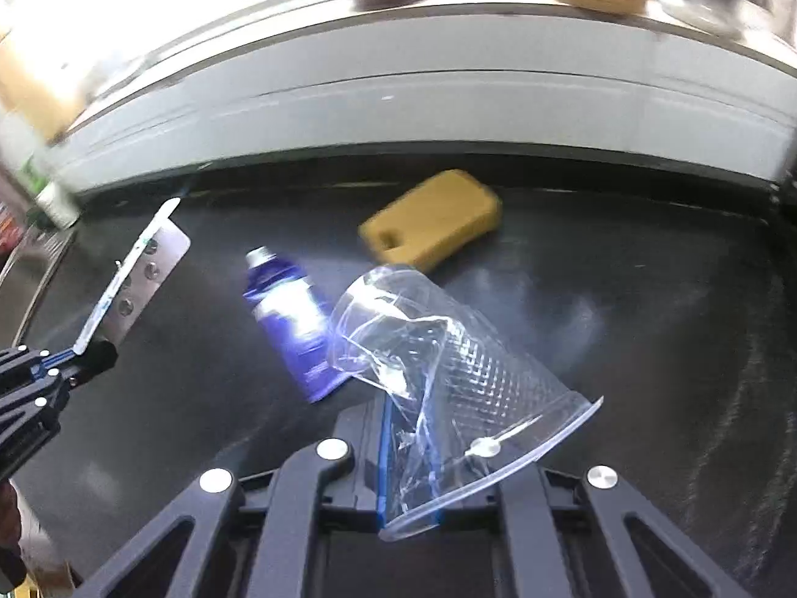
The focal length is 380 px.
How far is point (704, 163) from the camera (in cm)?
26.1
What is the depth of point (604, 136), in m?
0.281
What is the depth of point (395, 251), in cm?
29.0
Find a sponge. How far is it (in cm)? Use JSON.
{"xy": [433, 227], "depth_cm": 29.5}
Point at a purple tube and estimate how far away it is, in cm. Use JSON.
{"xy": [290, 318], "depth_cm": 29.6}
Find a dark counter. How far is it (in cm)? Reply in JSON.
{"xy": [620, 324], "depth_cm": 25.0}
